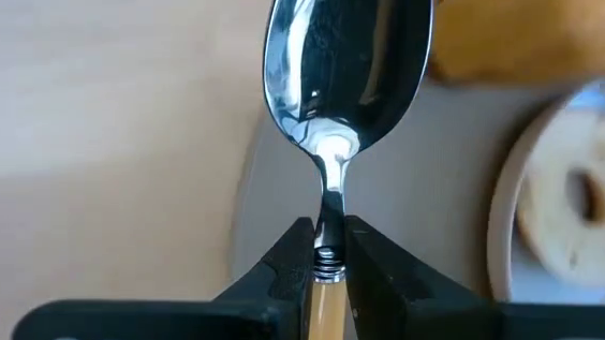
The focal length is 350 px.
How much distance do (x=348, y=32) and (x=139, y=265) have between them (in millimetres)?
124

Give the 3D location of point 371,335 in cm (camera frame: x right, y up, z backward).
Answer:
(1.5, -3.6, -7.6)

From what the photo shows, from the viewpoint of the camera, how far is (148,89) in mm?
141

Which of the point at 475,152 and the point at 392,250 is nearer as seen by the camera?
the point at 392,250

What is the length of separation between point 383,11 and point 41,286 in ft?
0.53

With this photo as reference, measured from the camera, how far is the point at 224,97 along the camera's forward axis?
0.496 ft

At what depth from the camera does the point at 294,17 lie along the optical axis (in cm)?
9.7

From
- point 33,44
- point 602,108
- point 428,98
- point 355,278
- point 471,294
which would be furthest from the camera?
point 602,108

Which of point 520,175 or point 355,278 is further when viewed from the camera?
point 520,175

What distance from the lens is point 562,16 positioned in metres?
0.12

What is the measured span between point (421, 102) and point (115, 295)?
174 millimetres

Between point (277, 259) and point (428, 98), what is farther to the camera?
point (428, 98)

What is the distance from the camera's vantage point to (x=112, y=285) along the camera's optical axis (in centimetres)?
14.3

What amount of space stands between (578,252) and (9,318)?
0.30 meters

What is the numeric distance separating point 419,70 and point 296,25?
0.129ft

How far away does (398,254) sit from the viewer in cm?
7.8

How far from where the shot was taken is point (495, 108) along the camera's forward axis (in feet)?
0.69

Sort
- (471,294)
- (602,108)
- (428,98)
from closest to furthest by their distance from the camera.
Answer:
(471,294), (428,98), (602,108)

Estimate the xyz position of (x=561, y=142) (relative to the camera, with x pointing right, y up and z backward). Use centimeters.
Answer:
(15.4, 1.7, -20.8)

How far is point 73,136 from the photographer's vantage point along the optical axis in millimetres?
132

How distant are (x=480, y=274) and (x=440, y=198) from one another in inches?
2.32

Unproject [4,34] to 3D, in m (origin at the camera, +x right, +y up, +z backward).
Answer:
(-0.108, 0.049, -0.122)

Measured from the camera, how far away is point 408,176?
189mm
